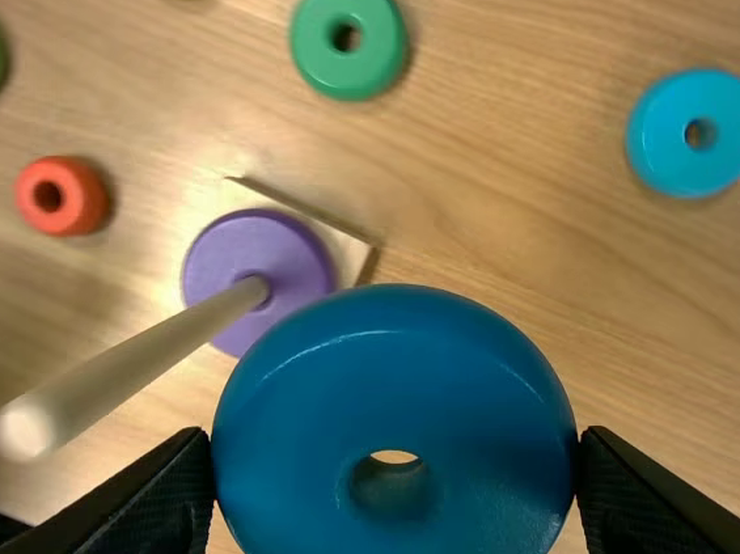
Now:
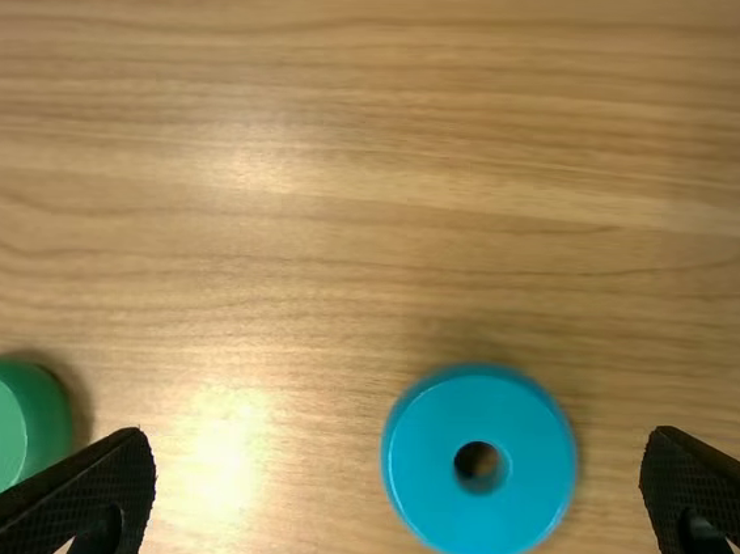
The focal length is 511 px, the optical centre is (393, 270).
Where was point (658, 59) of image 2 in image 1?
out of view
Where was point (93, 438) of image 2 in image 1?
[415, 64]
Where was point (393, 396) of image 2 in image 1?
[638, 84]
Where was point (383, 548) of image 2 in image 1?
[602, 183]
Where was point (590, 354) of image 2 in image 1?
out of view
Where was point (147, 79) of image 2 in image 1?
out of view
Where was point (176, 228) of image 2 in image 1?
out of view
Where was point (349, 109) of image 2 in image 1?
out of view
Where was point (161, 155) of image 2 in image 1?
out of view
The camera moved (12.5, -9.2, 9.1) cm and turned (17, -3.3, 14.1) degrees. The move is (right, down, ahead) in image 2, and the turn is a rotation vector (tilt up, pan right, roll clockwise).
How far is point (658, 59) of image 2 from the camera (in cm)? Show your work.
Match in image 1: out of view, so can't triangulate
Estimated depth ≈ 18.5 cm
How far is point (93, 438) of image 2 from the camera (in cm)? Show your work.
Match in image 1: (415, 64)
Lens distortion: small
Corrected for the turn = (415, 64) rotated by (-17, 3.3, -14.1) degrees = (412, 221)
Disparity in x = 412 - 93 = 319 px
Pixels from centre = 412 - 393 = 19 px
Depth = (focal length * move right - pixels from centre * move ahead) / disparity = (511 * 12.5 - 19 * 9.1) / 319 = (6387.5 - 172.9) / 319 = 6214.6 / 319 = 19.5 cm
